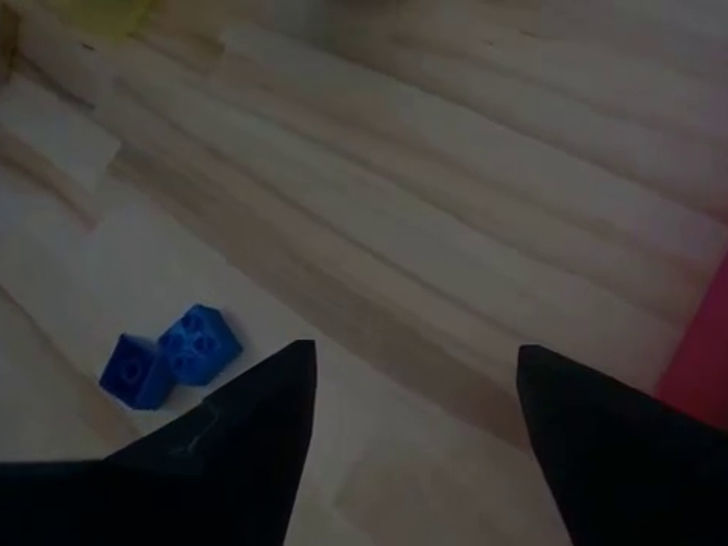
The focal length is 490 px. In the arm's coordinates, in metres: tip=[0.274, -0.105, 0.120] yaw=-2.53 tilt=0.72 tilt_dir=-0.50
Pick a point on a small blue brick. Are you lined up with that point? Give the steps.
Small blue brick: pixel (200, 348)
Spot straight below the gripper: (499, 387)
Offset right in the picture ~ -0.152 m
Offset up in the picture ~ 0.021 m
Picture right, in the arm's axes = (cos(yaw), sin(yaw)) = (cos(-2.53), sin(-2.53)) = (-0.819, -0.574)
Picture up, in the arm's axes = (-sin(yaw), cos(yaw)) = (0.574, -0.819)
Move = offset right * picture right + offset up * picture up = -0.152 * (-0.819, -0.574) + 0.021 * (0.574, -0.819) = (0.137, 0.070) m
Goal = tip + move = (0.274, -0.105) + (0.137, 0.070) = (0.411, -0.035) m
Distance to move = sqrt(0.137**2 + 0.070**2) = 0.154 m
Lined up (within 0.02 m)? 0.154 >= 0.02, so no
